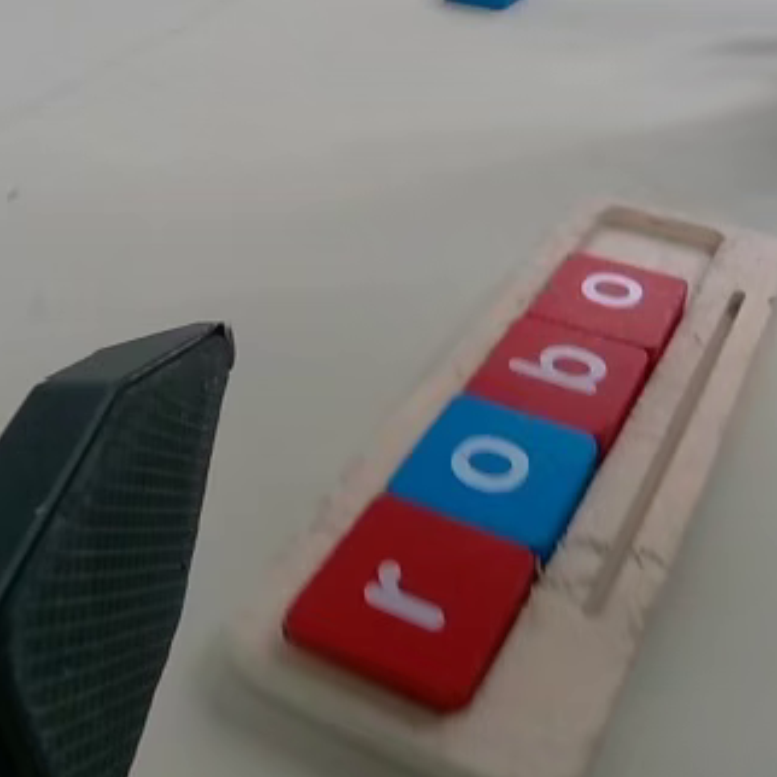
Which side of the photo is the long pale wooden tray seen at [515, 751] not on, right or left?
left
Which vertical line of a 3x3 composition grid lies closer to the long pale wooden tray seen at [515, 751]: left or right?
right
